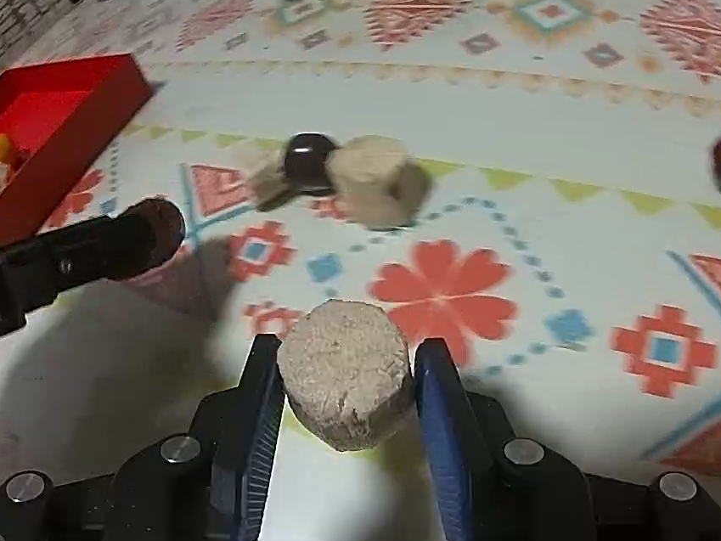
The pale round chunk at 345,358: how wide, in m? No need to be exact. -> about 0.03 meters
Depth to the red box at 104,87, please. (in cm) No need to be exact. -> about 32 centimeters
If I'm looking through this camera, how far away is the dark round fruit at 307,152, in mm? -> about 221 millimeters
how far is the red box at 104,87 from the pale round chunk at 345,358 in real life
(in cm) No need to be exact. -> about 29 centimeters
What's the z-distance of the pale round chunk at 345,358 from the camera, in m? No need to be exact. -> about 0.11 meters
